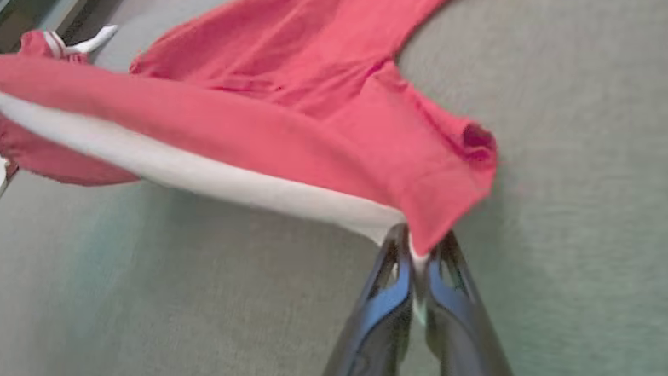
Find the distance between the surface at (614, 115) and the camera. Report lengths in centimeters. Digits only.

16.9

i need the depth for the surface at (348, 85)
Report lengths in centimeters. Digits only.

26.0

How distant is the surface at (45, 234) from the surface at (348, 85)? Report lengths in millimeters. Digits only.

343

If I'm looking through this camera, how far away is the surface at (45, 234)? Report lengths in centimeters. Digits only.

43.8

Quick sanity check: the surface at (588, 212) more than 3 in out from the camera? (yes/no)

Yes

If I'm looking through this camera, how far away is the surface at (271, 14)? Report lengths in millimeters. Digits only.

354

